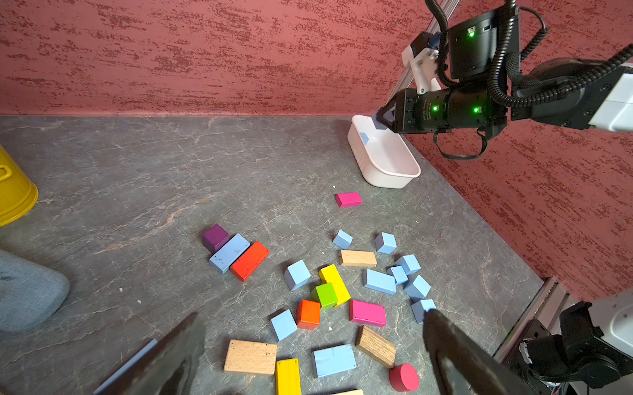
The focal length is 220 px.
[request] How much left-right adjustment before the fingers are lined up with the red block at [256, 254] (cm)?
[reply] 9.6 cm to the left
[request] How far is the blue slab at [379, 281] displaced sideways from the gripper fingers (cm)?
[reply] 12.2 cm to the right
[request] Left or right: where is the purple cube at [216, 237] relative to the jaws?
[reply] left
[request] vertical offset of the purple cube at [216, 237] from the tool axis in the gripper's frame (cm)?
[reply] 12.5 cm down
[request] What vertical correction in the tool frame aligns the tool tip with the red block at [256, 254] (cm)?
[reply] 16.0 cm down
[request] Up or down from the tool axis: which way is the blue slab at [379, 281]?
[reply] down
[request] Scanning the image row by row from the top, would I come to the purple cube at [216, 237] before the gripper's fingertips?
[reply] yes
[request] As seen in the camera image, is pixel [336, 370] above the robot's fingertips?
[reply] no
